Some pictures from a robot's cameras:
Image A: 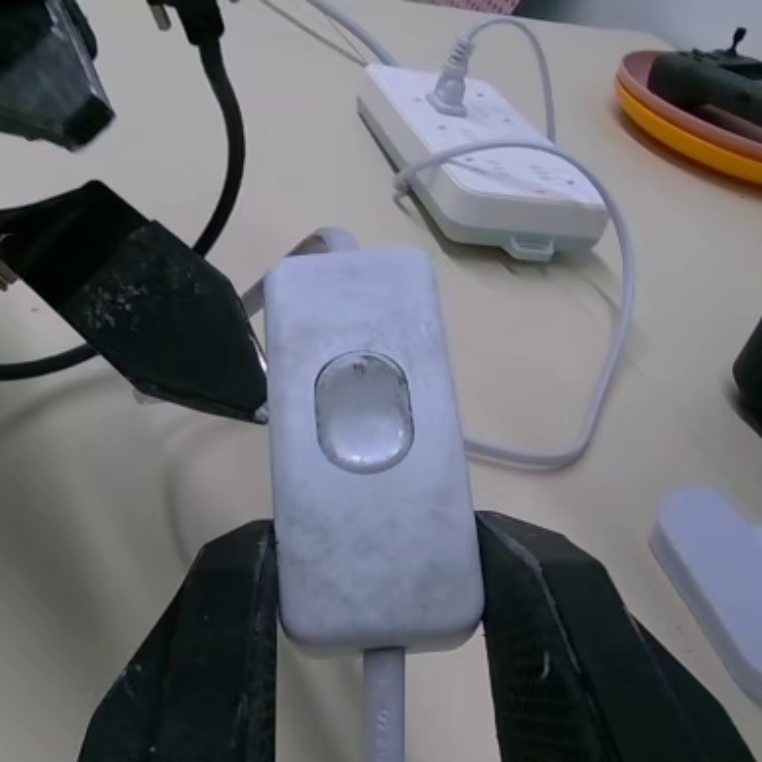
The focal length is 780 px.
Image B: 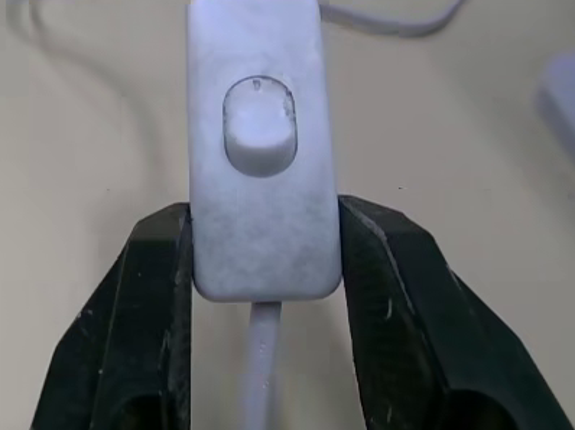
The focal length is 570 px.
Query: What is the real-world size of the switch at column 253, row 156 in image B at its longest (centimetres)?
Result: 1.7 centimetres
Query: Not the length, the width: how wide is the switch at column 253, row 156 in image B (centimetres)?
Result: 1.2 centimetres
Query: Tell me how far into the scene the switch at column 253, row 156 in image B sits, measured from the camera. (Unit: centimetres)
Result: 9.1 centimetres
